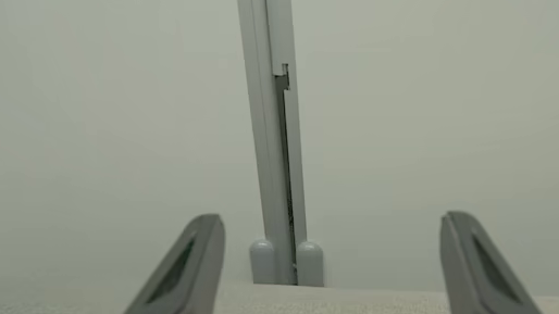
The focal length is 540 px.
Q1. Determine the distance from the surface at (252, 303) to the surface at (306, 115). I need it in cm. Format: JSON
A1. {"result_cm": 34.0}

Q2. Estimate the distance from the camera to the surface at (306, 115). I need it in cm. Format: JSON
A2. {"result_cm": 71.5}

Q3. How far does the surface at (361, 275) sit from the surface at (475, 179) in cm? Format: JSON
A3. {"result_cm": 21.6}

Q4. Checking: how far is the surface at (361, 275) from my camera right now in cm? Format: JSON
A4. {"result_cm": 76.9}

